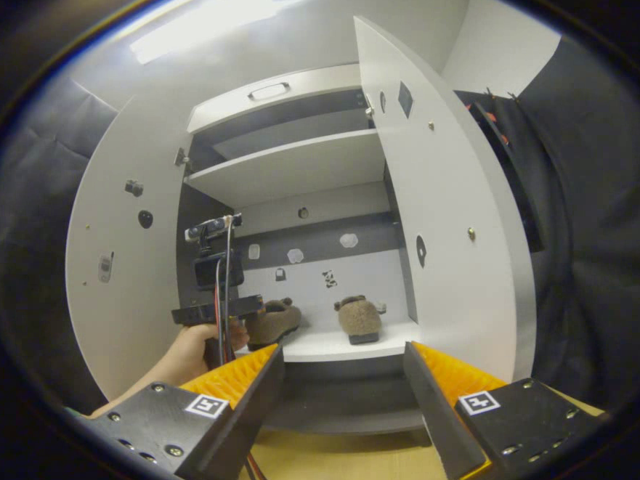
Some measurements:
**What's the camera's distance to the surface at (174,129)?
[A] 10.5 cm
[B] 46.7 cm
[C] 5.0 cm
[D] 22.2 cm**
[B] 46.7 cm

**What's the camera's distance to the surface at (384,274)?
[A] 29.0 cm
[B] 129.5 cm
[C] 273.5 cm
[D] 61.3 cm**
[D] 61.3 cm

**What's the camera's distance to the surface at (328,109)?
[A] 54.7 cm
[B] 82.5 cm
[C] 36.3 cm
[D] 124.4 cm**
[A] 54.7 cm

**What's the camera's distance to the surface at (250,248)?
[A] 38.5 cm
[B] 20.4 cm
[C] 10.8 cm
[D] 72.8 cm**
[D] 72.8 cm

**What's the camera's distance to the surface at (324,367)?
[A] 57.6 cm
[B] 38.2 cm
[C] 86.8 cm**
[A] 57.6 cm

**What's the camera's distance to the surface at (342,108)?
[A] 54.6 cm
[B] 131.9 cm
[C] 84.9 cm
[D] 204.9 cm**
[A] 54.6 cm

